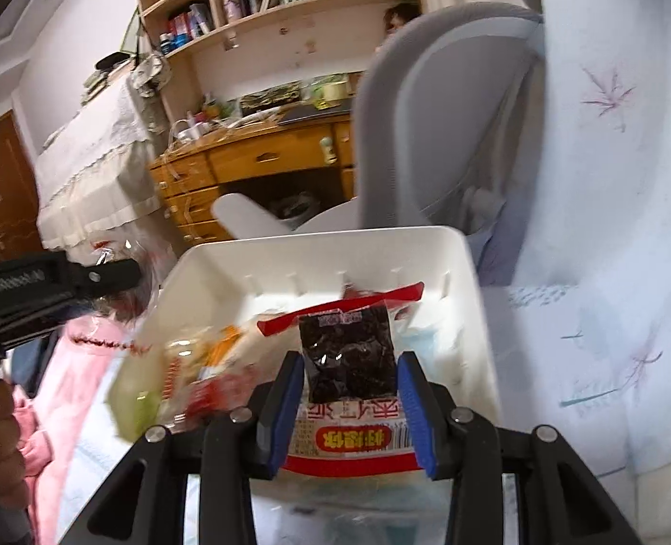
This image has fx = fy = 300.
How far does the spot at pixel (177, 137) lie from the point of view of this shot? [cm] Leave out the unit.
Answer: 113.5
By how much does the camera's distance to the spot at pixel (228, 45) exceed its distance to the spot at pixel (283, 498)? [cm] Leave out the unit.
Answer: 96.5
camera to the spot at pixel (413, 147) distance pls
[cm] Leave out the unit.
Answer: 26.5
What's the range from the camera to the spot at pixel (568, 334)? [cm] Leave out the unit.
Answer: 24.3
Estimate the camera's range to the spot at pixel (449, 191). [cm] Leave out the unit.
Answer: 44.8
